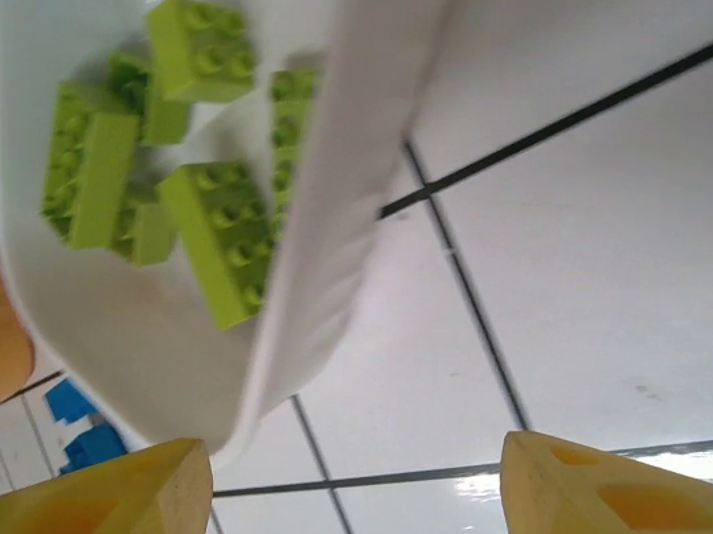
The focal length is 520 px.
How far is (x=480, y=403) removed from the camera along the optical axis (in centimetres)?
18.4

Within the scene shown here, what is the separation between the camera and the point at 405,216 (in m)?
0.186

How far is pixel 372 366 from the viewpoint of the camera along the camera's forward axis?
20.8cm

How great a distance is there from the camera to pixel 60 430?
1.268 feet

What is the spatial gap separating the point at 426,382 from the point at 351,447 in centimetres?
5.3

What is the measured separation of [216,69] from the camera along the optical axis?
0.617ft

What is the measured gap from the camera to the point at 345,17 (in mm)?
122

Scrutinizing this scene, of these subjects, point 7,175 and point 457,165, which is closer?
point 457,165

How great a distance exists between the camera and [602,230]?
152mm

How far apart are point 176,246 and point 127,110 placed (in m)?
0.070

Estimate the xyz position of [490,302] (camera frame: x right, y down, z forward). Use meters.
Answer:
(0.044, 0.012, 0.175)

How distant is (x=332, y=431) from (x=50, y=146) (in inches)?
6.83

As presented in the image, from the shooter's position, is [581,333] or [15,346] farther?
[15,346]

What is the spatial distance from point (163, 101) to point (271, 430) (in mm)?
157

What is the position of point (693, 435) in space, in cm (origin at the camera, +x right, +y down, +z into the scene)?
(9.6, 4.8, 14.9)

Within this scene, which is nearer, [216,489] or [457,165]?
[457,165]

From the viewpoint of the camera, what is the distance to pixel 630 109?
0.464 feet

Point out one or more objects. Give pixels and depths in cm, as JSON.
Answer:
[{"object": "white tray", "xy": [356, 147], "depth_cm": 14.5}]
